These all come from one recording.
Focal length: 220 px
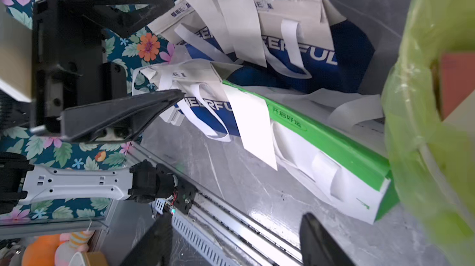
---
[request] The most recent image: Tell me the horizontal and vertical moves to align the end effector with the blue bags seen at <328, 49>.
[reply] right by 12.9 centimeters, up by 1.9 centimeters
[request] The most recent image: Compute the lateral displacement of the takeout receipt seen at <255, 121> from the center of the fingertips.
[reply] right by 3.1 centimeters
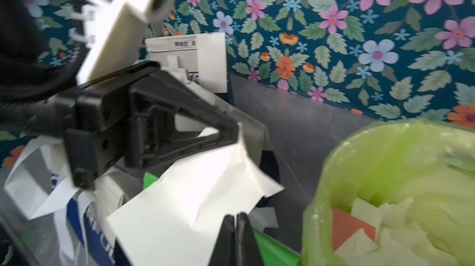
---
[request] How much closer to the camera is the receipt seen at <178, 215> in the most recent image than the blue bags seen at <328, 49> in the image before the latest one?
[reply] 13.6 centimeters
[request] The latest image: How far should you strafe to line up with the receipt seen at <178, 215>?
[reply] left by 3.7 centimeters
